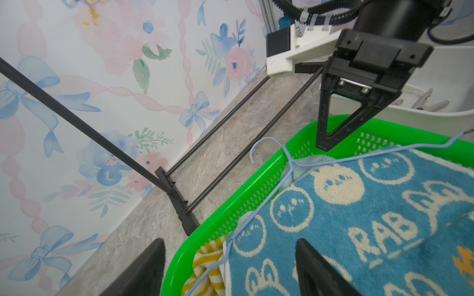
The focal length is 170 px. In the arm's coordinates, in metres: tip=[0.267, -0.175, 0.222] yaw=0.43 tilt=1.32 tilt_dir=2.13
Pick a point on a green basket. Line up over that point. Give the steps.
Green basket: at (379, 133)
Going straight down, the gripper lands at: (282, 282)
Error right in the image: about 0.162 m
Error up in the image: about 0.146 m
Image right, in the arm's axes = (cos(yaw), sin(yaw)) = (cos(0.43), sin(0.43)) = (0.909, 0.417)
Image up, in the arm's axes = (-sin(yaw), cos(yaw)) = (-0.417, 0.909)
Move = error right * image right + error up * image up = 0.162 * (0.909, 0.417) + 0.146 * (-0.417, 0.909) = (0.086, 0.200) m
Goal = tip + move = (0.267, -0.175) + (0.086, 0.200) = (0.353, 0.025) m
Length of the move = sqrt(0.086^2 + 0.200^2) = 0.218 m
Lined up before moving (within 0.02 m)? 0.218 >= 0.02, so no
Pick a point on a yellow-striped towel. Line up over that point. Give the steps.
Yellow-striped towel: at (209, 254)
Going straight down, the gripper lands at: (282, 282)
Error right in the image: about -0.100 m
Error up in the image: about 0.043 m
Image right, in the arm's axes = (cos(yaw), sin(yaw)) = (cos(0.43), sin(0.43)) = (0.909, 0.417)
Image up, in the arm's axes = (-sin(yaw), cos(yaw)) = (-0.417, 0.909)
Move = error right * image right + error up * image up = -0.100 * (0.909, 0.417) + 0.043 * (-0.417, 0.909) = (-0.109, -0.003) m
Goal = tip + move = (0.267, -0.175) + (-0.109, -0.003) = (0.158, -0.178) m
Length of the move = sqrt((-0.109)^2 + (-0.003)^2) = 0.109 m
Lined up before moving (within 0.02 m)? 0.109 >= 0.02, so no
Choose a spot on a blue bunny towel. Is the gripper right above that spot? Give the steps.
Blue bunny towel: at (382, 212)
Going straight down, the gripper lands at: (282, 282)
Error right in the image: about 0.106 m
Error up in the image: about 0.042 m
Image right, in the arm's axes = (cos(yaw), sin(yaw)) = (cos(0.43), sin(0.43)) = (0.909, 0.417)
Image up, in the arm's axes = (-sin(yaw), cos(yaw)) = (-0.417, 0.909)
Move = error right * image right + error up * image up = 0.106 * (0.909, 0.417) + 0.042 * (-0.417, 0.909) = (0.079, 0.082) m
Goal = tip + move = (0.267, -0.175) + (0.079, 0.082) = (0.346, -0.093) m
Length of the move = sqrt(0.079^2 + 0.082^2) = 0.114 m
Lined up (within 0.02 m)? 0.114 >= 0.02, so no
